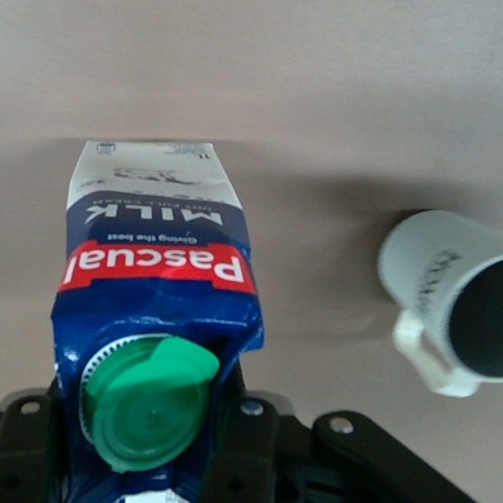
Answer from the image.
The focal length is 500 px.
Q: How wide must the gripper open to fit around the green cap? Use a full sentence.
A: For the green cap, the width is 0.029 metres.
Q: i need the depth for the green cap
Use a full sentence.
A: From the viewpoint of this photo, the green cap is 0.114 metres away.
Q: Estimate the camera's range to the cup. Use a full sentence.
A: The distance between the lens and the cup is 0.277 metres.
